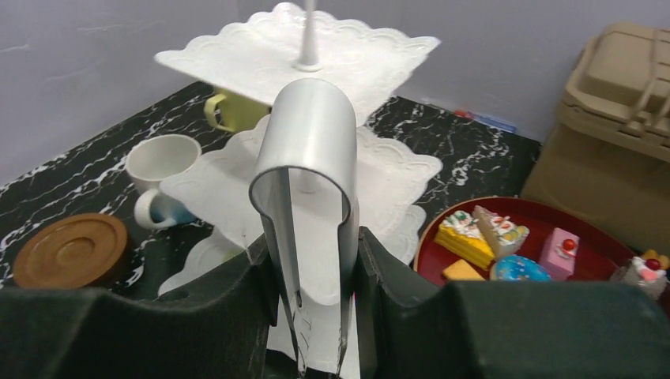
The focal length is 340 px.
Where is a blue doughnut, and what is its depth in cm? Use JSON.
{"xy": [515, 268], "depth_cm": 39.2}
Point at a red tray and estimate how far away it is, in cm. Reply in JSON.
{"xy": [604, 254], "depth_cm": 44.9}
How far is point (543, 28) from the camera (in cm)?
55.7
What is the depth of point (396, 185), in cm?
33.2
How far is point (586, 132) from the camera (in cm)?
38.0
